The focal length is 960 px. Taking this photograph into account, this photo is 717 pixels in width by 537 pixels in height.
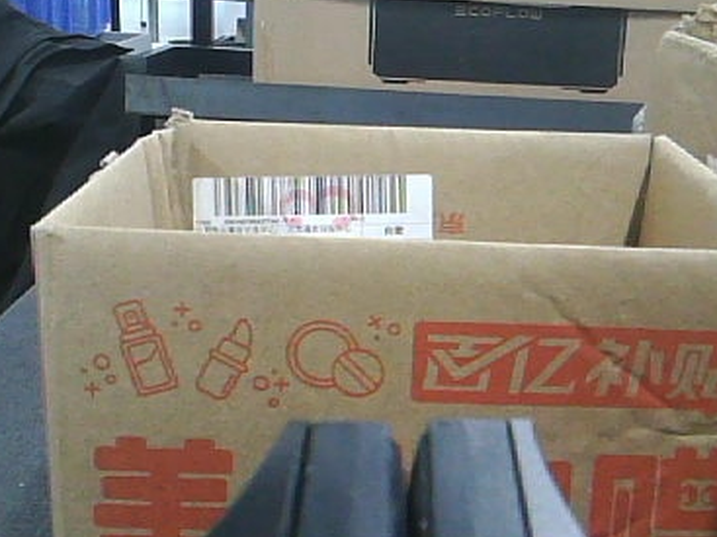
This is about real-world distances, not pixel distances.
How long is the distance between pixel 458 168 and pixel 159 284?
179mm

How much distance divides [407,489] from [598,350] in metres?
0.17

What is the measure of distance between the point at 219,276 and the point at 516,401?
86 mm

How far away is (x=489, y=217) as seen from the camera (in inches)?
16.00

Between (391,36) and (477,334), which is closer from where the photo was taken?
(477,334)

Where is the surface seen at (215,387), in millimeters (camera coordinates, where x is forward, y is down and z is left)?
(264, 32, 38)

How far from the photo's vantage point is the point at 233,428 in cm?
26.8

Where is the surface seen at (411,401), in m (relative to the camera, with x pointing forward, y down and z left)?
(0.263, 0.036, -0.014)

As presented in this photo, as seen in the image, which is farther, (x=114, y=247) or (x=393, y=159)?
(x=393, y=159)

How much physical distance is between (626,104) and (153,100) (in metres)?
0.43

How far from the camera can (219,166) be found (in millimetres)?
400

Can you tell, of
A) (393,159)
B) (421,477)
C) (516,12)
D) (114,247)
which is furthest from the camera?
(516,12)

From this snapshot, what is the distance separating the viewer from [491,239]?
0.41 meters

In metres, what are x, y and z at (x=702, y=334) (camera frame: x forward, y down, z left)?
(0.255, 0.018, -0.091)

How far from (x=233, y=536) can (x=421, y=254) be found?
170 millimetres

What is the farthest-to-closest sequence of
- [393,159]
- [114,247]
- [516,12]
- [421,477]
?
[516,12], [393,159], [114,247], [421,477]

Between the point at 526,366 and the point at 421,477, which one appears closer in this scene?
the point at 421,477

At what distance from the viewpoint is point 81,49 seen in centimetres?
99.8

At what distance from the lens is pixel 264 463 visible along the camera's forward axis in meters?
0.09

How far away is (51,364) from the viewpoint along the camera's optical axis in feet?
0.86

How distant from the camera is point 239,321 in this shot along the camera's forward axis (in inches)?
10.10

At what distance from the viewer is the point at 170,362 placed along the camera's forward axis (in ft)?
0.86

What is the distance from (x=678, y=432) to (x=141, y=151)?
0.21 metres
